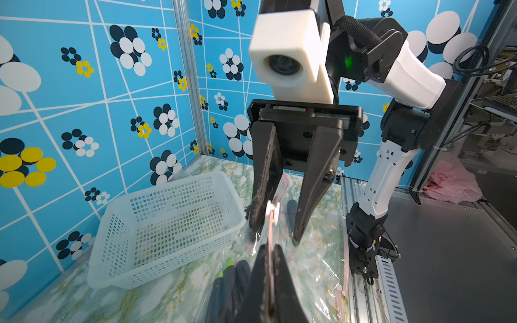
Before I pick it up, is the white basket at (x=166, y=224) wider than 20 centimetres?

Yes.

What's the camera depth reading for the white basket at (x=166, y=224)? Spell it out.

Sixty-one centimetres.

